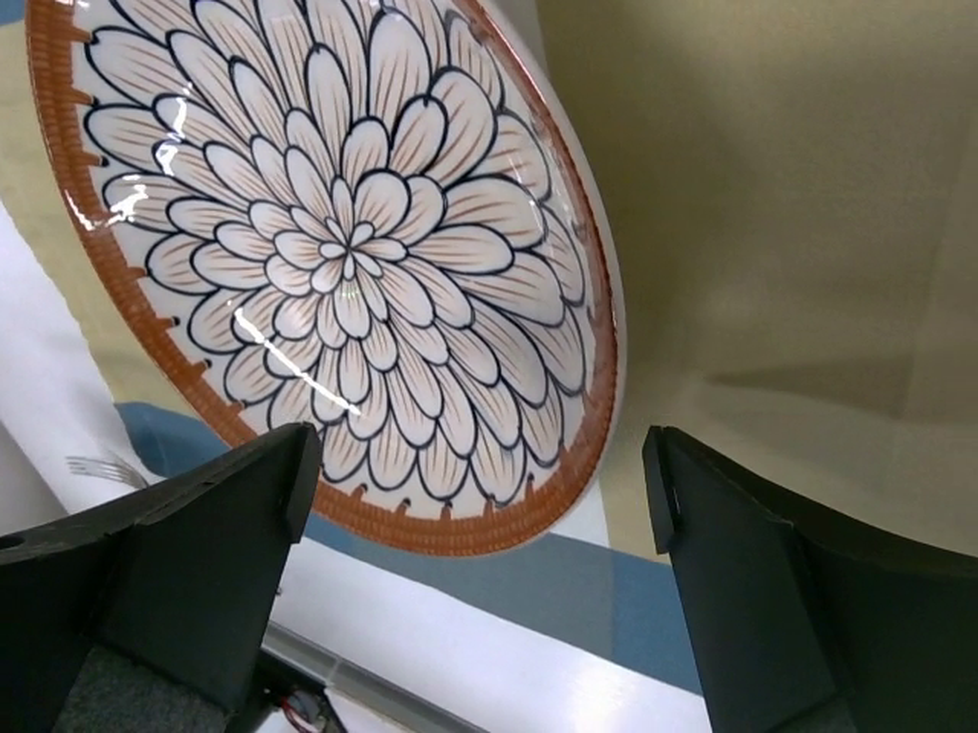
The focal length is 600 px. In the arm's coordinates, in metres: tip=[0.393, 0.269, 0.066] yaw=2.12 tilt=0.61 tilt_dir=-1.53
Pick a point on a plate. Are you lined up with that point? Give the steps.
Plate: at (333, 206)
Going straight down, the gripper lands at: (539, 377)
Offset right in the picture ≈ -0.075 m
Offset up in the picture ≈ 0.036 m
Picture right, in the arm's axes = (cos(yaw), sin(yaw)) = (cos(2.12), sin(2.12)) = (-0.522, 0.853)
Picture up, in the arm's axes = (-sin(yaw), cos(yaw)) = (-0.853, -0.522)
Move = offset right × picture right + offset up × picture up = -0.075 × (-0.522, 0.853) + 0.036 × (-0.853, -0.522) = (0.008, -0.083) m
New position = tip + move = (0.393, 0.269) + (0.008, -0.083) = (0.401, 0.186) m
Length of the move = √(0.008² + (-0.083)²) = 0.083 m
Lined up (within 0.02 m)? 0.083 ≥ 0.02, so no
